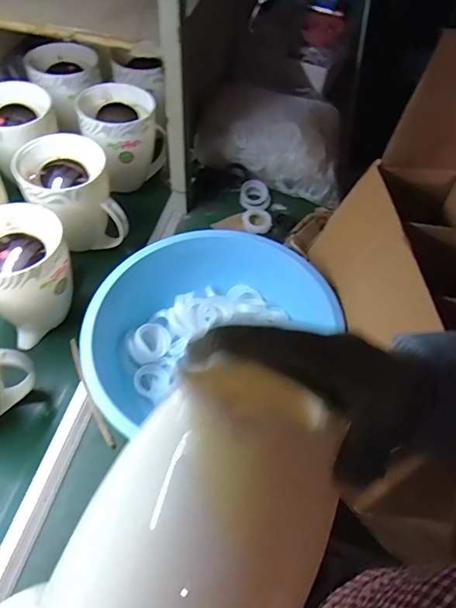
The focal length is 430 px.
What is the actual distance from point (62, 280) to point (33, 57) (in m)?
0.60

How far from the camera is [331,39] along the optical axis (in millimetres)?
1242

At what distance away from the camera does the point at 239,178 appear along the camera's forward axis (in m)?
1.01

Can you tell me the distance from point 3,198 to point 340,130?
0.78m

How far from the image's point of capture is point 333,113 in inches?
40.88

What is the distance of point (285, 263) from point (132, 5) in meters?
0.49

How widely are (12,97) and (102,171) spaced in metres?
0.28

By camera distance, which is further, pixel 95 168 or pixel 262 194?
pixel 262 194

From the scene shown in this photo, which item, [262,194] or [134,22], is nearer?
[134,22]

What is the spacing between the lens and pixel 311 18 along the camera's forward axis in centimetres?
129.3

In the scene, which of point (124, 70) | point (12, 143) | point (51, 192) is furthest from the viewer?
point (124, 70)

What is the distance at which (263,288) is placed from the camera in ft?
2.52

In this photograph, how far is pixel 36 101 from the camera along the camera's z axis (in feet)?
2.90

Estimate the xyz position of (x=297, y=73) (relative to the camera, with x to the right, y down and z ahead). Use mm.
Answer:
(185, -616, 1158)

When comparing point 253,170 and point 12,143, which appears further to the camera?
point 253,170

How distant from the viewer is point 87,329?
0.62 metres

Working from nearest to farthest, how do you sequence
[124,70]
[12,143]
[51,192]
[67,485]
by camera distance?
[67,485] < [51,192] < [12,143] < [124,70]

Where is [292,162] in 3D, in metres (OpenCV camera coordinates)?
(0.143, -0.312, 0.957)

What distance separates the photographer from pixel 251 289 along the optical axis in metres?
0.78

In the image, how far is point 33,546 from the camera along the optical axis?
58.2 cm

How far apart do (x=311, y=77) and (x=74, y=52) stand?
59.5cm

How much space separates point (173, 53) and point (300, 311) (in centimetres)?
46.0

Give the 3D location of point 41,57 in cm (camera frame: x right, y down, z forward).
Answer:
(-41.2, -54.5, 95.7)
